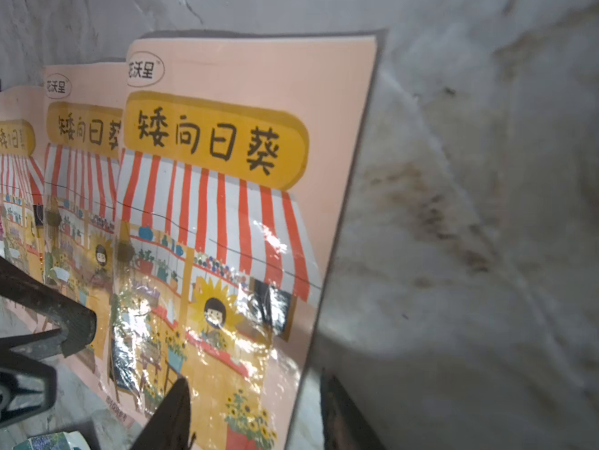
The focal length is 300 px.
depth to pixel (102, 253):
0.151 meters
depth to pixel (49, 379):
0.094 meters
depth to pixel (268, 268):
0.104 meters
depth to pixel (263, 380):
0.110 meters
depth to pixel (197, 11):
0.107 meters
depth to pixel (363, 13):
0.081 meters
